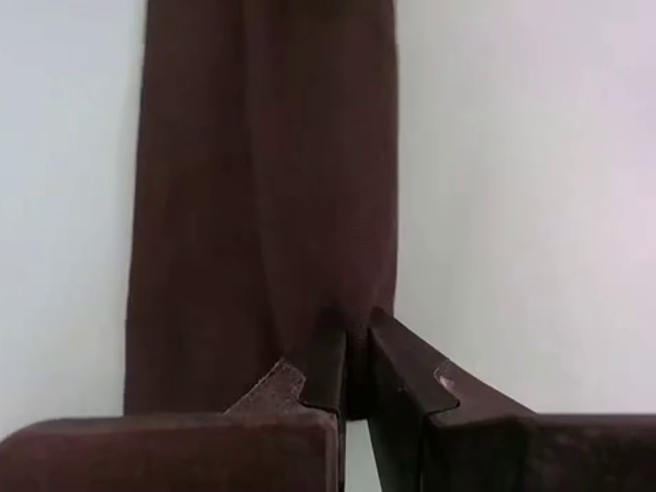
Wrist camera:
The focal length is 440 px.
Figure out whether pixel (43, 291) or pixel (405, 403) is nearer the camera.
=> pixel (405, 403)
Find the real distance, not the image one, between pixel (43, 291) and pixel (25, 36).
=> around 10.1 cm
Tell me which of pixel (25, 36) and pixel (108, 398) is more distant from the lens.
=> pixel (25, 36)
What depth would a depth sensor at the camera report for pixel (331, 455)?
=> around 3.9 cm
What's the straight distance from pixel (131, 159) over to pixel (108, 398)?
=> around 8.2 cm
